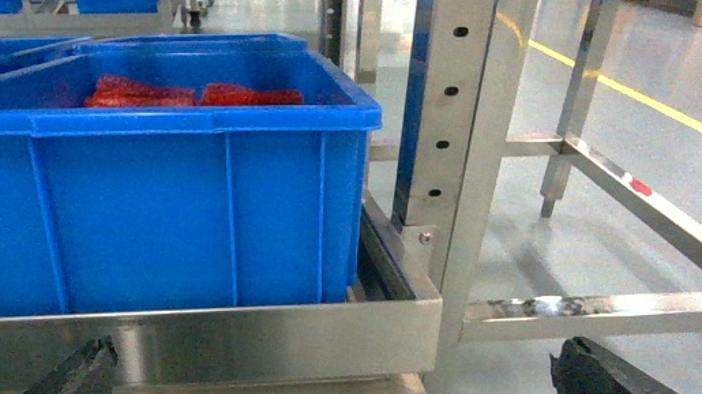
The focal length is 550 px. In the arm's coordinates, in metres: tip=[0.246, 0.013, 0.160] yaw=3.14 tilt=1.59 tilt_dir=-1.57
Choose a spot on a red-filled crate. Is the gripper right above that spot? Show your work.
Red-filled crate: pixel (151, 176)
Spot straight below the gripper: below the picture
Error right in the picture ≈ -0.104 m
Error up in the picture ≈ 0.275 m
Picture right, in the arm's axes = (cos(yaw), sin(yaw)) = (cos(3.14), sin(3.14)) = (-1.000, 0.002)
Picture up, in the arm's axes = (-sin(yaw), cos(yaw)) = (-0.002, -1.000)
Move = error right · picture right + error up · picture up = -0.104 · (-1.000, 0.002) + 0.275 · (-0.002, -1.000) = (0.103, -0.275) m
Target = tip + move = (0.246, 0.013) + (0.103, -0.275) = (0.349, -0.262) m
Distance to move = √(0.103² + (-0.275)²) = 0.294 m
Lined up (within 0.02 m)? 0.294 ≥ 0.02, so no
